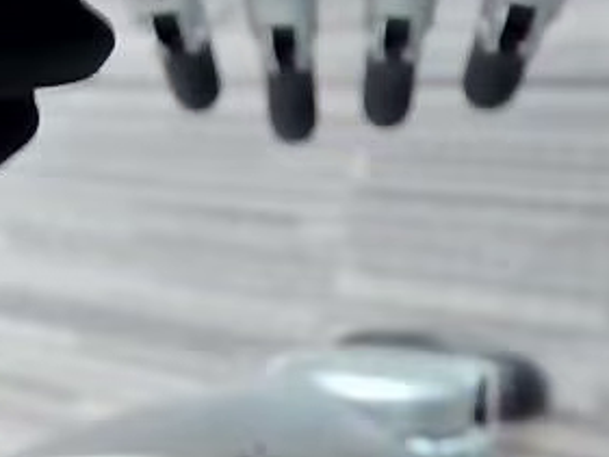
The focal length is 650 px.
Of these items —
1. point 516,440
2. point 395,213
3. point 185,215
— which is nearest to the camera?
point 516,440

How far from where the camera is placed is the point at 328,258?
2.006 feet

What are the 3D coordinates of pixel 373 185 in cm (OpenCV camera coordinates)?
(6.5, -4.1, 60.3)

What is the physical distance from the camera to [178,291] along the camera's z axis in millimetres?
685

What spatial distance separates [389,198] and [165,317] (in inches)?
10.43

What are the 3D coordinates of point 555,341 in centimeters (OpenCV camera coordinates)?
(20.0, 8.9, 51.1)

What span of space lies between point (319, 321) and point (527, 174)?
0.746 feet

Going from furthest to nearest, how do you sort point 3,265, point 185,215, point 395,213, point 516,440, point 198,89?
point 3,265 → point 185,215 → point 395,213 → point 516,440 → point 198,89

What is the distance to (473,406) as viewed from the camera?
0.533 meters

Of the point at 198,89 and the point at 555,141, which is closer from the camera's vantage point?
the point at 198,89

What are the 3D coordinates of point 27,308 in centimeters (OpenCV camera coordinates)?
(-31.2, 8.9, 77.3)

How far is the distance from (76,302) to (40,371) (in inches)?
3.39

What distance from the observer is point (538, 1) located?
161 millimetres

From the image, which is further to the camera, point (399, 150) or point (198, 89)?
point (399, 150)

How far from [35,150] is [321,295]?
1.378 ft

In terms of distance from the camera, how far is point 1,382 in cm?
77.3

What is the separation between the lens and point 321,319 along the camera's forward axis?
60.6 centimetres

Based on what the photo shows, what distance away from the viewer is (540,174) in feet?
1.754

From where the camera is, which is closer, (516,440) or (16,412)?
(516,440)

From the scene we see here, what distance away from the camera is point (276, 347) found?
2.044 ft

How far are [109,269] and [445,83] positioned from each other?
0.407 metres

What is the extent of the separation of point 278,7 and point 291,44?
0.055 ft

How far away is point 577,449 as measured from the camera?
494 mm
